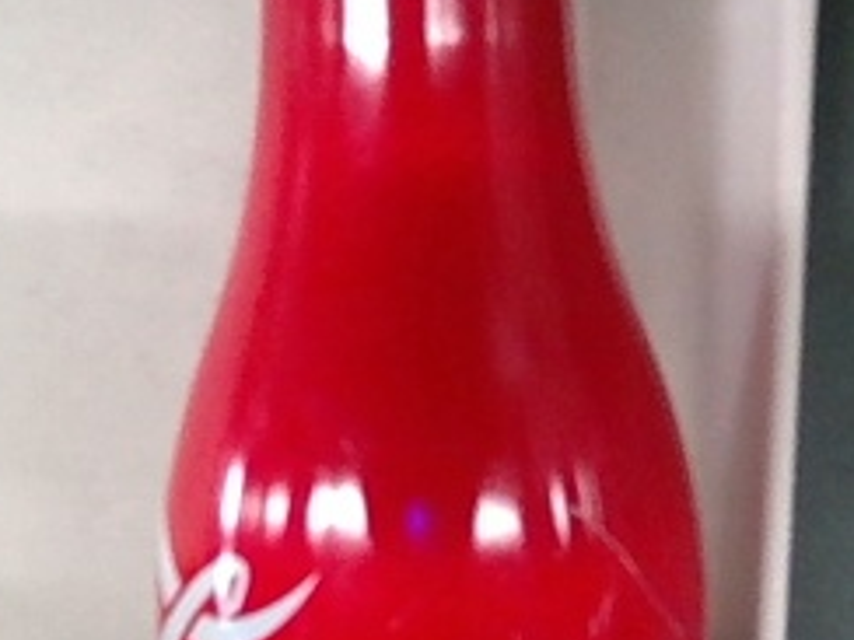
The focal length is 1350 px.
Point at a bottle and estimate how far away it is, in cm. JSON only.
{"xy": [432, 543], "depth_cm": 10.4}
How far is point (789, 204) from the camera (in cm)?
15.2
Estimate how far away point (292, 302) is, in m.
0.11
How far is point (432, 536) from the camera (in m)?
0.10
